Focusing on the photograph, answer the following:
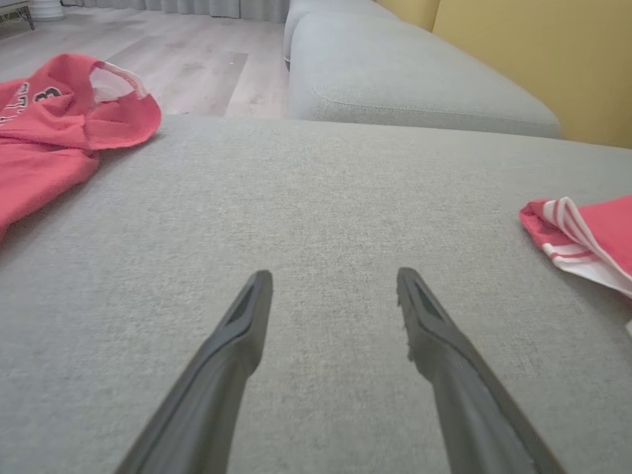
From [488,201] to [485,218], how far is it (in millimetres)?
26

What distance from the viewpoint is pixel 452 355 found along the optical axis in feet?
0.234

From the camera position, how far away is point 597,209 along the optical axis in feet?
0.739

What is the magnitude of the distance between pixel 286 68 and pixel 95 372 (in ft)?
7.021

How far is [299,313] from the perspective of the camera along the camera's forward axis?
0.577 feet

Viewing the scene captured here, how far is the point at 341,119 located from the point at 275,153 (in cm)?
33.6

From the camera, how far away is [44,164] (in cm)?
23.6

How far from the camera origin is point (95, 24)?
2509mm

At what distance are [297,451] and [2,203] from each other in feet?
0.751

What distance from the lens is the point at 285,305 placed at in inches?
7.06

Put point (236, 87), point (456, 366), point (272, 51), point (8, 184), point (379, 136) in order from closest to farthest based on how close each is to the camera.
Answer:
1. point (456, 366)
2. point (8, 184)
3. point (379, 136)
4. point (236, 87)
5. point (272, 51)

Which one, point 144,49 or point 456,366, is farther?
point 144,49

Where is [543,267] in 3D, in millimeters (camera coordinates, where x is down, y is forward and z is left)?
(21, 214, -159)

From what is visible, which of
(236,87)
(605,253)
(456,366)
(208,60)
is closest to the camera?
(456,366)

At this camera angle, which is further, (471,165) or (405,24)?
(405,24)

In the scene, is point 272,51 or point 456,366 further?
point 272,51

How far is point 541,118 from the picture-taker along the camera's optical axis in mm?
646

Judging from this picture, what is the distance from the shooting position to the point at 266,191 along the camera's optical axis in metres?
0.258

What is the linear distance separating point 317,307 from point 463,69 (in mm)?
816

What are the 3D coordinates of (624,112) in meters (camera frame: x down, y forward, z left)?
(-0.244, 0.579, -0.596)

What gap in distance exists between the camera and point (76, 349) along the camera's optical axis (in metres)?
0.155

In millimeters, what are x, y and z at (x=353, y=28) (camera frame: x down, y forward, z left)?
(-666, 1039, -119)
